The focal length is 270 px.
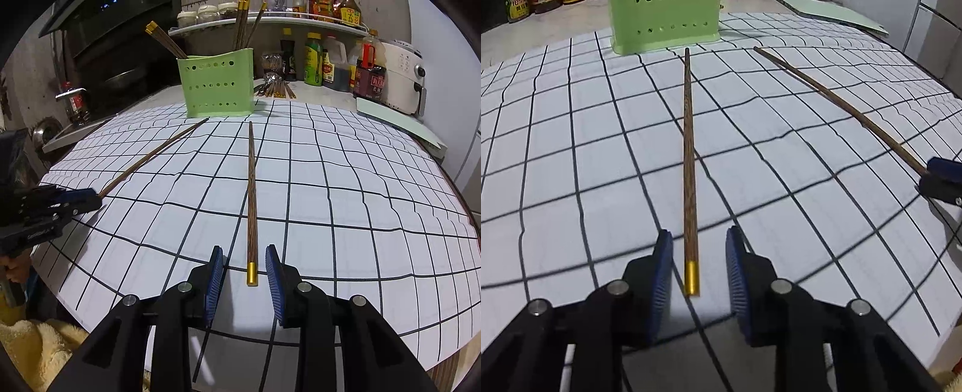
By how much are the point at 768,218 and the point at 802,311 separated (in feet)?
0.261

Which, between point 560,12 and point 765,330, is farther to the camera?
point 560,12

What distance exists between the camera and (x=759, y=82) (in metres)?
0.234

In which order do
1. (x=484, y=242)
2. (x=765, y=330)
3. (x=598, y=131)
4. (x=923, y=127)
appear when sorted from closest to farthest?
(x=765, y=330)
(x=484, y=242)
(x=598, y=131)
(x=923, y=127)

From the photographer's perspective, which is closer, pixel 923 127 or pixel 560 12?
pixel 923 127

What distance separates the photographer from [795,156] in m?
0.177

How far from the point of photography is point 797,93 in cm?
23.0

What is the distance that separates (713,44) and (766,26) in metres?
0.149

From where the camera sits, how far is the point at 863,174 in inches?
6.87

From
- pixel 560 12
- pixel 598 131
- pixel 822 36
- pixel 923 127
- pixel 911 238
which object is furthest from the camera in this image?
pixel 560 12

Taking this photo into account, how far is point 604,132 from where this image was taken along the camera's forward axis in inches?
6.90

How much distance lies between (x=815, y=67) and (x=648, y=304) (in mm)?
305

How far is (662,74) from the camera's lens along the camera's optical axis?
0.755ft

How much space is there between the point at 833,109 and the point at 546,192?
0.241 meters

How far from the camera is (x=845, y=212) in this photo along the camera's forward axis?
0.152 metres

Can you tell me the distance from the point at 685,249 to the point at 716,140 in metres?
0.084

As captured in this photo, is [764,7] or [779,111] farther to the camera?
[764,7]

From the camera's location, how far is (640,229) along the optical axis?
13.3 centimetres

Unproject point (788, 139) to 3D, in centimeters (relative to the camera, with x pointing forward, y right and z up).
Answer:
(18.7, 5.0, 4.1)

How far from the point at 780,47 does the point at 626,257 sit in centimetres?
30.9

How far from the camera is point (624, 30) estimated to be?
0.241 m

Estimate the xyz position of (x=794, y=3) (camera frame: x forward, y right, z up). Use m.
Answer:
(0.491, 0.186, 0.447)

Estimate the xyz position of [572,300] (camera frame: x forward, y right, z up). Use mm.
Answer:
(105, -69, -52)
